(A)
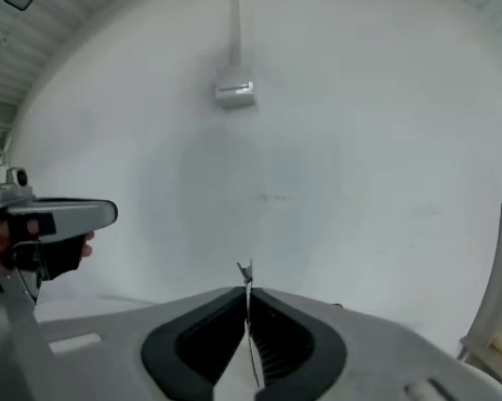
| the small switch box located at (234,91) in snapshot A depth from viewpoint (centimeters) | 31.0 |
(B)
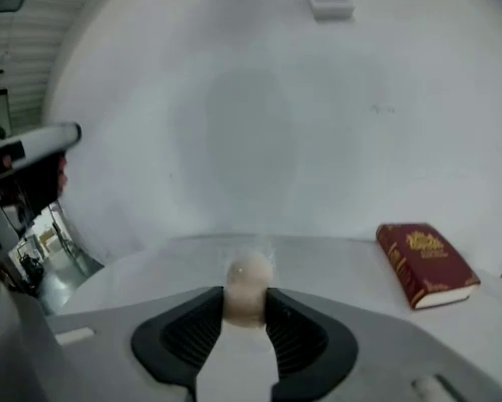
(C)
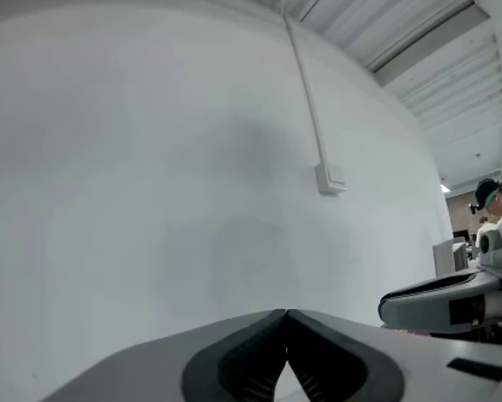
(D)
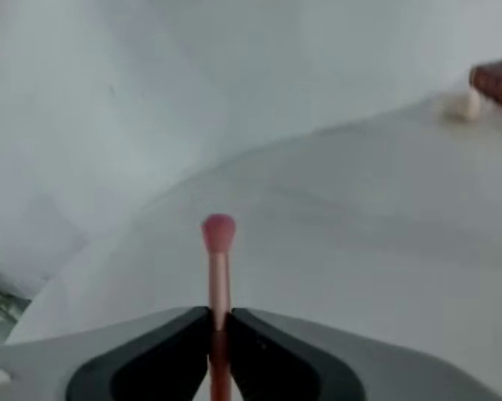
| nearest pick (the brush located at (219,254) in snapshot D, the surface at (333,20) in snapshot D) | brush located at (219,254) in snapshot D |
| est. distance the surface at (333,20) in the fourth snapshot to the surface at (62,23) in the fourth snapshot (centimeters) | 45.8 |
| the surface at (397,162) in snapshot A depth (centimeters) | 30.7 |
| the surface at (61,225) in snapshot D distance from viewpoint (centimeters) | 63.5 |
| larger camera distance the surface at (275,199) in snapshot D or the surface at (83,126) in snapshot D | surface at (83,126) in snapshot D |
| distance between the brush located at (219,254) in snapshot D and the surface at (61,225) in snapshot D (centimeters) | 83.3 |
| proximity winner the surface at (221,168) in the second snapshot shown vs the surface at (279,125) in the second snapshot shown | surface at (279,125) in the second snapshot shown |
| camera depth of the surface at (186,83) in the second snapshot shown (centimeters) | 33.4 |
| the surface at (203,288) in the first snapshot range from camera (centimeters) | 38.5 |
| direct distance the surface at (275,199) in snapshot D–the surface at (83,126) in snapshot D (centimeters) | 42.9 |
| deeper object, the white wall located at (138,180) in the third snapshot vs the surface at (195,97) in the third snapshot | surface at (195,97) in the third snapshot |
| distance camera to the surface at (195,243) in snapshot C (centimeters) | 34.8 |
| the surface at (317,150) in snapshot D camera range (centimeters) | 32.6 |
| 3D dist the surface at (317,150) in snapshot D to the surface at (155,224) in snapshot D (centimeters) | 28.2 |
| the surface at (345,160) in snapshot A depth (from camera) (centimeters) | 32.6 |
